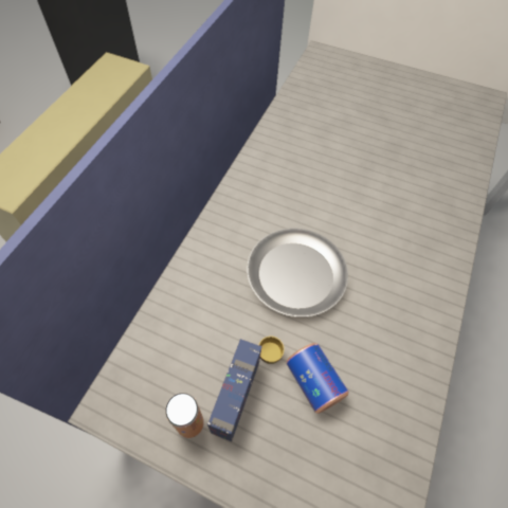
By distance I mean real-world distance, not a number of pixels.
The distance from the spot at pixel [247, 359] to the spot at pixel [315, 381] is 13 cm.
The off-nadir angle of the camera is 31°.
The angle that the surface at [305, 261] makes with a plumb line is 90°.
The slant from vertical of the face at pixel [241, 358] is 90°.
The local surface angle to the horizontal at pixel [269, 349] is 1°.
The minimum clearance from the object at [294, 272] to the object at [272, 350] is 5 cm.
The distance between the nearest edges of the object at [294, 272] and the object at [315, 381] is 7 cm.
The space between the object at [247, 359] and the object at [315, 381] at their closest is 5 cm.
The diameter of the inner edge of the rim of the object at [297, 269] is 22 cm.
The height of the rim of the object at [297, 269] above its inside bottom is 2 cm.
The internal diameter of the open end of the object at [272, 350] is 5 cm.
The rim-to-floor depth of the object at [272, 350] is 3 cm.
